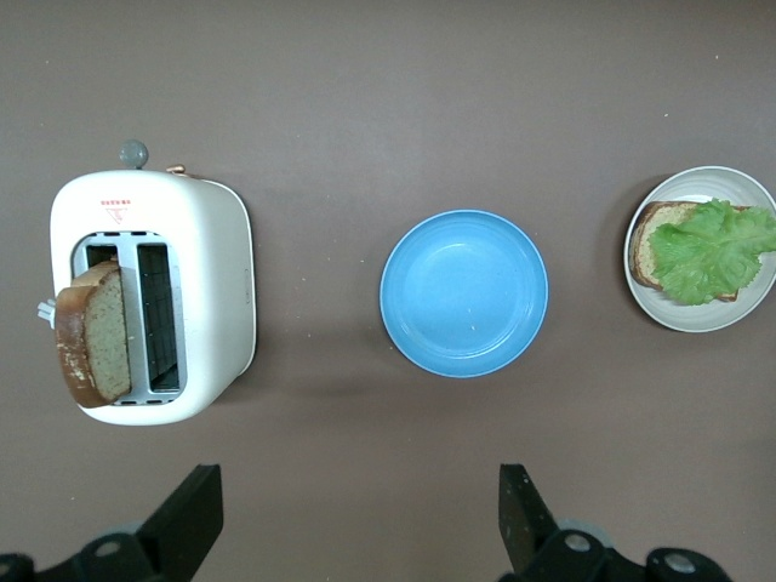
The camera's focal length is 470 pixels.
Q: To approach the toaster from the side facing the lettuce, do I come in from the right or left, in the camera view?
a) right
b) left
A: a
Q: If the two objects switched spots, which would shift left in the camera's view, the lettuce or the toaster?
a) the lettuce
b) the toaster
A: a
